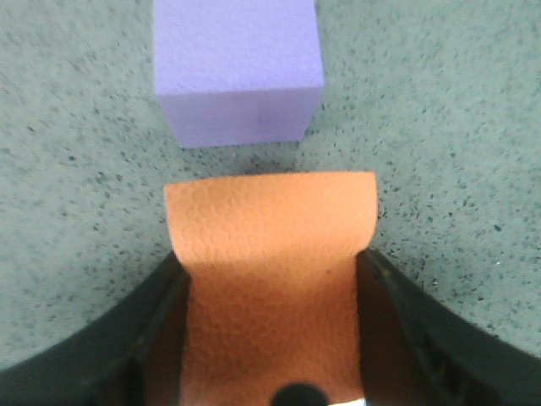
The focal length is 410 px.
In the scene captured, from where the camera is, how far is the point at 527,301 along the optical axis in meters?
0.193

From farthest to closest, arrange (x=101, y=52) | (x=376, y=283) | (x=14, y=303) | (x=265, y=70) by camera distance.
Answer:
(x=101, y=52) → (x=14, y=303) → (x=265, y=70) → (x=376, y=283)

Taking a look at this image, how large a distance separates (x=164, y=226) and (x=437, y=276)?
5.06 inches

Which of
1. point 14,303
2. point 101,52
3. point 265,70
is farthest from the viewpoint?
point 101,52

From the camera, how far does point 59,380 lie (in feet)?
0.206

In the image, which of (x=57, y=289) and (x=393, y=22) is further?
(x=393, y=22)

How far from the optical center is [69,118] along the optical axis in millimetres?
202

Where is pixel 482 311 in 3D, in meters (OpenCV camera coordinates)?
(0.096, 0.058, 0.191)

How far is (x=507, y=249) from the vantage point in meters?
0.198

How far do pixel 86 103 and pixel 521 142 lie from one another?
0.717 feet

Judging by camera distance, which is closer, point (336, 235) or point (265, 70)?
point (336, 235)

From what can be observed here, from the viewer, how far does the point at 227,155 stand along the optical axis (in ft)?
0.663

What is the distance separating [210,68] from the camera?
147 millimetres

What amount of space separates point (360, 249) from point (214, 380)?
0.166 ft

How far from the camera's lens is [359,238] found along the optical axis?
115mm

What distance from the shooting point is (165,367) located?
0.089m

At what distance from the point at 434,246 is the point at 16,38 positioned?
23.1 centimetres

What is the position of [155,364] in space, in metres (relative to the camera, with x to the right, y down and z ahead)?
(-0.022, 0.035, 0.081)

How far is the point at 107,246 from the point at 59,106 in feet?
0.241

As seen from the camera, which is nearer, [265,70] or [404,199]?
[265,70]

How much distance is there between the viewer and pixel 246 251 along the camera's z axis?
10.8 centimetres

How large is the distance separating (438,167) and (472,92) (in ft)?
0.153

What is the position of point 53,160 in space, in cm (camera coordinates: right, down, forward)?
(-10.3, -1.1, 19.7)
